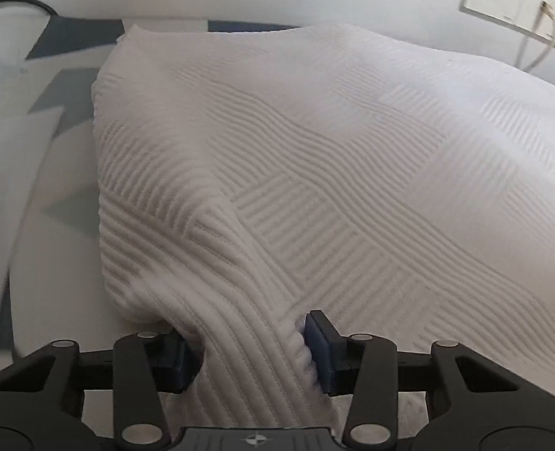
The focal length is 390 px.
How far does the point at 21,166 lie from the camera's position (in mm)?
216

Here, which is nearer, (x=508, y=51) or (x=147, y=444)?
(x=147, y=444)

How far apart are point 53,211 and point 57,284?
5.0 centimetres

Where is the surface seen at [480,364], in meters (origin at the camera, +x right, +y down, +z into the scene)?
(0.053, 0.035, 0.086)

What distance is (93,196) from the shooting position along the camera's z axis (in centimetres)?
20.8

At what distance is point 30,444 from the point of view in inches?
1.96

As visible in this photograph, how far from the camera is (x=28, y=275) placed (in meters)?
0.170

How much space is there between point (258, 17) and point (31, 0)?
267 mm

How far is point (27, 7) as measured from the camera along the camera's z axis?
1.074 ft

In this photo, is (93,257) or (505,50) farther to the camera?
(505,50)

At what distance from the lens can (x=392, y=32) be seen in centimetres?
42.1

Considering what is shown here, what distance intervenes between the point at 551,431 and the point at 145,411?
0.080 m

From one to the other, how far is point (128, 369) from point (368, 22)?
450 millimetres

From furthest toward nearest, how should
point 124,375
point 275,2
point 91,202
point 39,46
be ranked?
1. point 275,2
2. point 39,46
3. point 91,202
4. point 124,375

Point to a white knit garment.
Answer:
[358, 169]

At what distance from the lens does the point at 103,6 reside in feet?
1.164

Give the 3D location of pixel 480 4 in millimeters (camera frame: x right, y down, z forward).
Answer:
(261, -278, 386)

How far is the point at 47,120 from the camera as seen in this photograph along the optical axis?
247 millimetres
